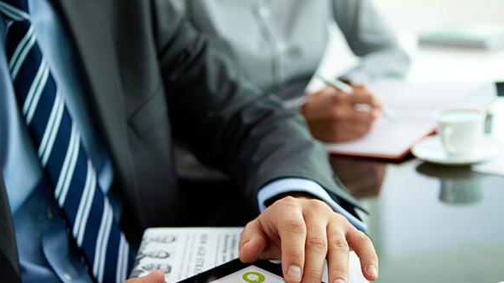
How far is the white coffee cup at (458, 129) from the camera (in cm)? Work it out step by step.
Edge pixels: (436, 118), (485, 118)
Physical size ~ 9.0 cm
Size in the image = 485 - 436 = 49 px
Focal length ~ 540 px
Distance = focal length * physical size / size in the image = 540 * 9.0 / 49 = 99.2 cm
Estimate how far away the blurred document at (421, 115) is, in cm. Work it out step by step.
Edge pixels: (326, 147), (494, 84)
Physical size ~ 41.0 cm
Size in the image = sqrt((494 - 326)**2 + (147 - 84)**2) = 179 px
Distance = focal length * physical size / size in the image = 540 * 41.0 / 179 = 123.7 cm
